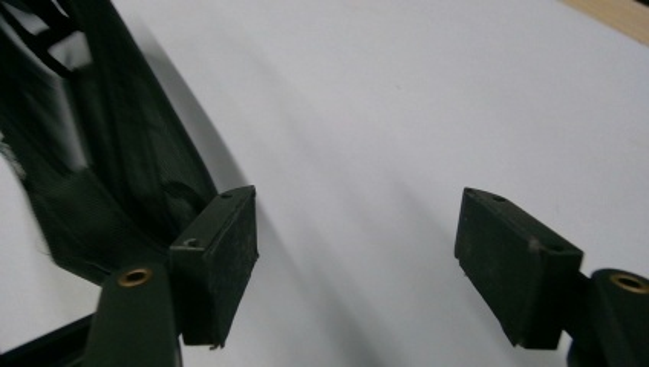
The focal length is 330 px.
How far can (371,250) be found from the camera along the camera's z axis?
0.173 metres

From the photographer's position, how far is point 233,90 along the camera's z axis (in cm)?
23.4

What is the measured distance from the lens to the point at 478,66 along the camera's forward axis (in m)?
0.241

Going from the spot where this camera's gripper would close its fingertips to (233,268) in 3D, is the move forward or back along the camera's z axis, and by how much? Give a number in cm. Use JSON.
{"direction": "back", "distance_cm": 3.0}

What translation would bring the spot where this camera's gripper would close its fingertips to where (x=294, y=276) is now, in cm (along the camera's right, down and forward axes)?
(-2.4, 4.0, 5.5)

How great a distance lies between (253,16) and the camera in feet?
0.915

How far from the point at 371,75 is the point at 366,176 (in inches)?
3.37

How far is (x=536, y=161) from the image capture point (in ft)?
0.650

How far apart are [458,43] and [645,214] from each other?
162 millimetres

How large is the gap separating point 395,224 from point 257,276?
0.077 metres

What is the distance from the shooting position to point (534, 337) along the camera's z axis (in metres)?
0.073

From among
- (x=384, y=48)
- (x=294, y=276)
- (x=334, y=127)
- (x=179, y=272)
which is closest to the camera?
(x=179, y=272)

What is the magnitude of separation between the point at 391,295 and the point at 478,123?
0.127 meters

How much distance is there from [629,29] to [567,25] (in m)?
0.045

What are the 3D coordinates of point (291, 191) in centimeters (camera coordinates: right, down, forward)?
(-1.9, 0.5, 19.2)

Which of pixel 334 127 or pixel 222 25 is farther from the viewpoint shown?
pixel 222 25

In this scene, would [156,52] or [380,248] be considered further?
[156,52]

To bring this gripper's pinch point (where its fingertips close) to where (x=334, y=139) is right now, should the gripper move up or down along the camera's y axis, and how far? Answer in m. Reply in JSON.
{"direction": "up", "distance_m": 0.034}

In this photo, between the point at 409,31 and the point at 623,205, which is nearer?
the point at 623,205

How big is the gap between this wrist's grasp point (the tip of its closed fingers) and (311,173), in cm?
8.8

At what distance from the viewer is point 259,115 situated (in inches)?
8.75

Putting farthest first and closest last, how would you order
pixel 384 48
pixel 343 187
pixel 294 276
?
pixel 384 48
pixel 343 187
pixel 294 276

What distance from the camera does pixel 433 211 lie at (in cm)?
18.3

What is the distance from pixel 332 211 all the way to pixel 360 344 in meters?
0.068

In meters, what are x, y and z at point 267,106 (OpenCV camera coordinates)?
(-0.039, -0.052, 0.226)

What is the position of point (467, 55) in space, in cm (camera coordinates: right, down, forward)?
(10.7, -9.5, 24.8)

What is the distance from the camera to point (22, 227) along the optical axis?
184 millimetres
